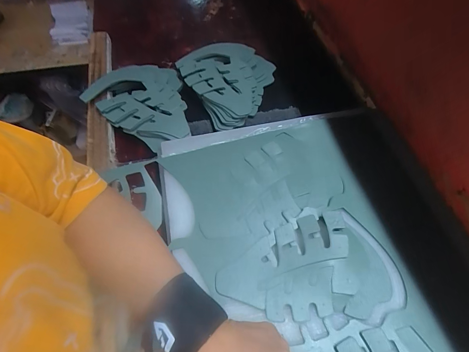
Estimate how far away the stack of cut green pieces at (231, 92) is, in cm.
48.3
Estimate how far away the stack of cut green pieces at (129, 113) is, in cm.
46.7
